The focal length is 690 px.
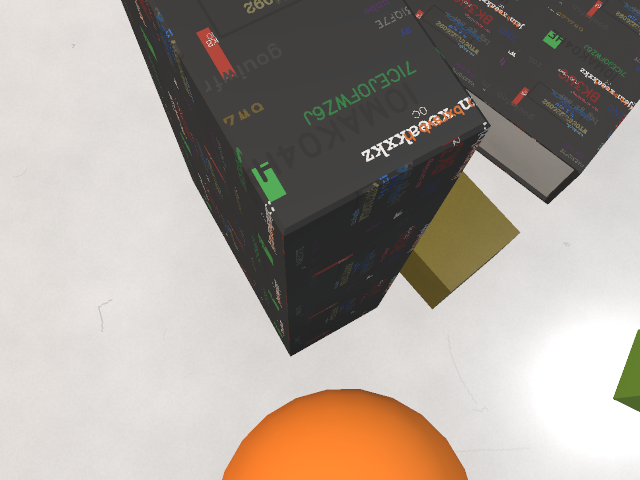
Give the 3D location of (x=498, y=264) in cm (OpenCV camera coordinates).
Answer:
(7.3, 1.0, 28.3)

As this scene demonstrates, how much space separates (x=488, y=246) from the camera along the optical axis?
0.249 metres

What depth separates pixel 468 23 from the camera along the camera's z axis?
0.272 meters

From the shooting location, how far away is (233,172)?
12.9 cm

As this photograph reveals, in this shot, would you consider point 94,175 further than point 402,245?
Yes

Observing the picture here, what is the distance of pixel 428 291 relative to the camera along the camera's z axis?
0.870ft

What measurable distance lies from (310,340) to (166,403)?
0.199 feet

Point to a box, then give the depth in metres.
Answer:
(311, 141), 0.113 metres

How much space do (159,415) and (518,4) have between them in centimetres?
21.2

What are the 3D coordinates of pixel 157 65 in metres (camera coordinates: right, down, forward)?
(-0.039, -0.042, 0.166)

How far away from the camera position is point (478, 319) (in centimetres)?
27.6

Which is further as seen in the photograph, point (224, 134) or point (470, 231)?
point (470, 231)

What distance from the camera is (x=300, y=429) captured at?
201 mm

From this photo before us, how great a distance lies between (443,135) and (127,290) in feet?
0.627

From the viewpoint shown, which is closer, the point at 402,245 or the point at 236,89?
the point at 236,89

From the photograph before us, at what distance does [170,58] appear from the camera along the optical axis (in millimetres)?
131

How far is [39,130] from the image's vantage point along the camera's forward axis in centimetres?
29.2
